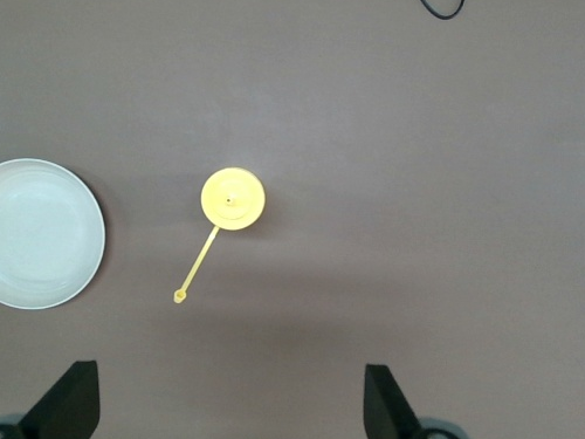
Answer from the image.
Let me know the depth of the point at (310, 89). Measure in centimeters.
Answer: Somewhere near 60.0 cm.
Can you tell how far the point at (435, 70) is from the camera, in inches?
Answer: About 23.9 in.
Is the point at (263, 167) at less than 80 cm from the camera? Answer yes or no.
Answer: Yes.
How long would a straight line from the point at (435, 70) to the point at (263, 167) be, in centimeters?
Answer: ~26.2 cm
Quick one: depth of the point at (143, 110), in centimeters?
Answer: It's roughly 58.9 cm from the lens.
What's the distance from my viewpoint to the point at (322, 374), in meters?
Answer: 0.627 m, roughly.
